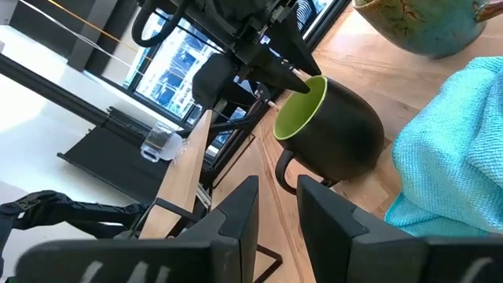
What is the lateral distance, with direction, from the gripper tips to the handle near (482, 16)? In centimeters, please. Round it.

20 centimeters right.

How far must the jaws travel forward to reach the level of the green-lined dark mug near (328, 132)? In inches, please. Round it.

Roughly 6 inches.

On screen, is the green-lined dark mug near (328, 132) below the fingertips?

No.

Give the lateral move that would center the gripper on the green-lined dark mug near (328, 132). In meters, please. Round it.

0.06 meters right.

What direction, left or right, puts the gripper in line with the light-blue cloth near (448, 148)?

Right.

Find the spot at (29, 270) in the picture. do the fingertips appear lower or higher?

Higher.

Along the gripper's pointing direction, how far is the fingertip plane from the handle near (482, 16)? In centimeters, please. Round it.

Roughly 17 centimeters.

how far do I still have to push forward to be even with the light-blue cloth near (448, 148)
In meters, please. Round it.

Roughly 0.06 meters.

